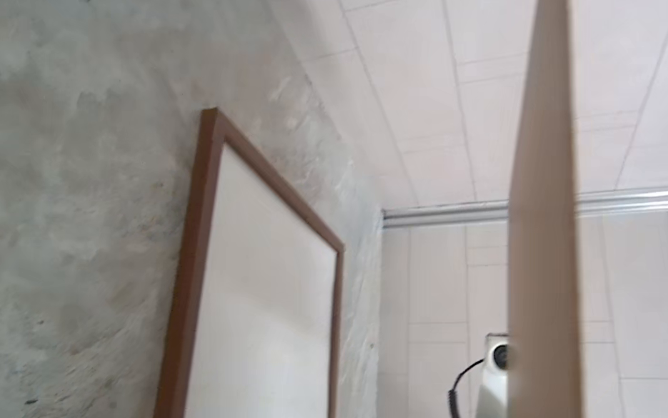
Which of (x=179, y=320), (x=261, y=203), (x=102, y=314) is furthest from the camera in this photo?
(x=261, y=203)

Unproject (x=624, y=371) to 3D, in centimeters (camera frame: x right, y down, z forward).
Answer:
(51.8, 27.0, 80.3)

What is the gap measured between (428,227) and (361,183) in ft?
0.796

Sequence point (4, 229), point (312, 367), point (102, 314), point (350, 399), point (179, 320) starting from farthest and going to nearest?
point (350, 399) → point (312, 367) → point (179, 320) → point (102, 314) → point (4, 229)

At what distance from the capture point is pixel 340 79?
26.86 inches

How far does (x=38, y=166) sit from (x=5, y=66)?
0.160 ft

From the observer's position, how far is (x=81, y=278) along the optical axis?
11.51 inches

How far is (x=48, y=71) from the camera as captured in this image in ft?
0.937

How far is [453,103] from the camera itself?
0.704 meters

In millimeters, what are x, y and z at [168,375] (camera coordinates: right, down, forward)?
(-117, 112, 345)

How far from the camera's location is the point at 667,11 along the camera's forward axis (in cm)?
52.3

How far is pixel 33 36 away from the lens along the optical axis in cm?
28.0

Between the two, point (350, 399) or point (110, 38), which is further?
point (350, 399)

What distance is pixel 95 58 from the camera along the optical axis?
31.8cm

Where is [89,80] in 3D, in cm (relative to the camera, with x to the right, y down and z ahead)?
(-15.0, -7.3, 31.2)

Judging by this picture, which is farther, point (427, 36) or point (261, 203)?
point (427, 36)

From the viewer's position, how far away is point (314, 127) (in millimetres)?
661

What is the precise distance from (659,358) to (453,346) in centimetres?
35.8

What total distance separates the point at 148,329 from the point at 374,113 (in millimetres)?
499

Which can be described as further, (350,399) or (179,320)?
(350,399)

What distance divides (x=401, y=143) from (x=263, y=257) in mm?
397

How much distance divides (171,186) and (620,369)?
0.818m

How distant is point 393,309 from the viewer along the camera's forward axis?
97.3cm
